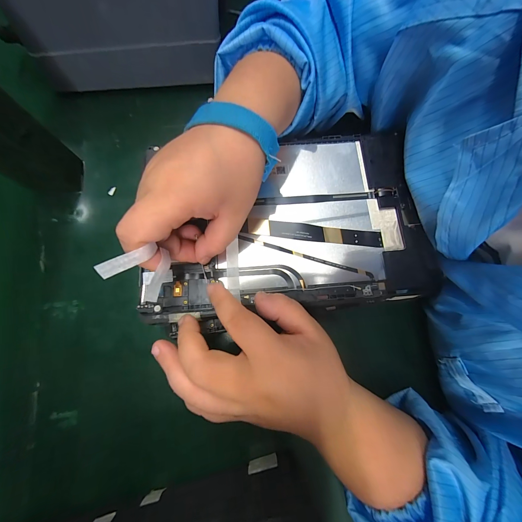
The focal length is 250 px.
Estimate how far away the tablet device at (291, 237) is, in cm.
20.3
